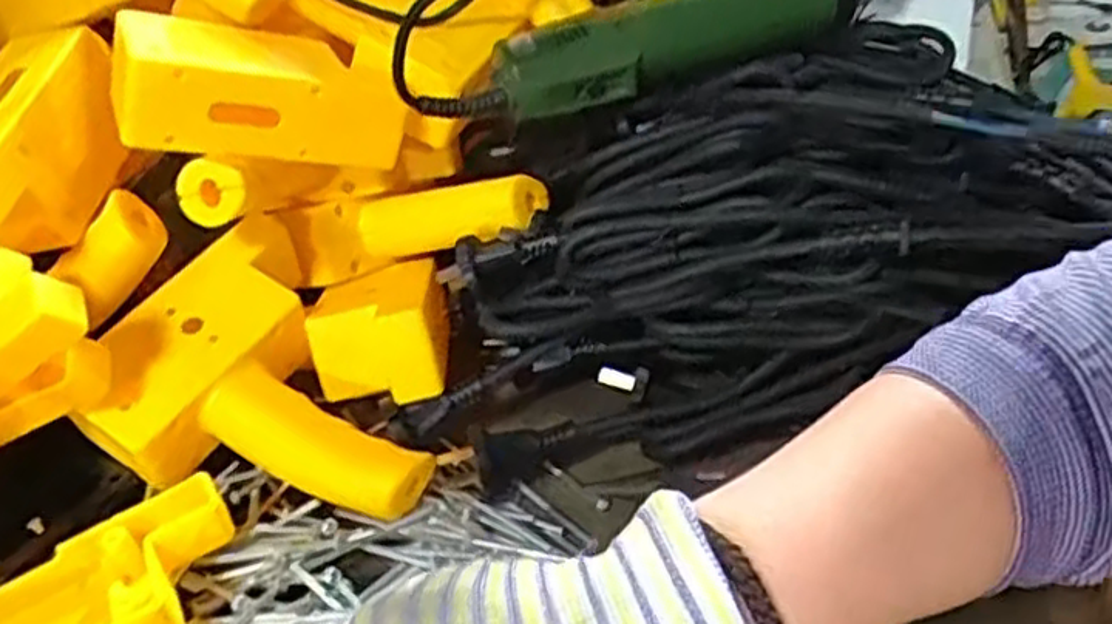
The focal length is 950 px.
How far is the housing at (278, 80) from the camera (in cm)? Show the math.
Edge pixels: (111, 78), (408, 111)
True span ≈ 13.8 cm
Span in the image = √((408 - 111)² + (111 - 78)²) = 299 px
Depth = focal length · true span / span in the image = 950 · 13.8 / 299 = 43.8 cm
